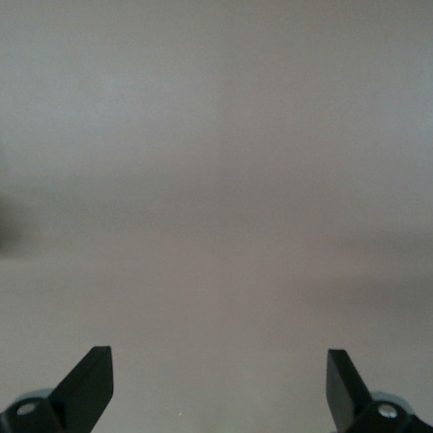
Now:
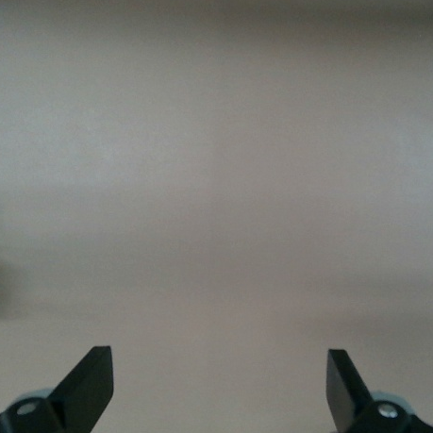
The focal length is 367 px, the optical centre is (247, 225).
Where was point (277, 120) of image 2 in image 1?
[290, 43]
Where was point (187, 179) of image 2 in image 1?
[194, 111]
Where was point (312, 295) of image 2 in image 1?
[326, 233]
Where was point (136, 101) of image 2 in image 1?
[136, 24]
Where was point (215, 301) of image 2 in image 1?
[226, 239]
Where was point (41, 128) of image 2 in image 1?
[38, 57]
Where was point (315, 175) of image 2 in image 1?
[331, 105]
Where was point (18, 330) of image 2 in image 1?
[31, 269]
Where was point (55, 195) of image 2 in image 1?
[57, 131]
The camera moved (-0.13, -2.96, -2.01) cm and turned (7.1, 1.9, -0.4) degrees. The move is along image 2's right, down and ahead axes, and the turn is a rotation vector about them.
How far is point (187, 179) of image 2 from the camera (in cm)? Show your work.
In image 1: (194, 111)
Lens distortion: small
With the camera's turn undone = (194, 111) rotated by (-7.1, -1.9, 0.4) degrees = (184, 158)
Shift in y = 158 - 179 = -21 px
Pixels from centre = 158 - 225 = -67 px
Depth = (focal length * move down - pixels from centre * move ahead) / shift = (367 * (-2.96) - (-67) * (-2.01)) / (-21) = (-1086.32 - 134.67) / (-21) = -1220.99 / (-21) = 58.1 cm
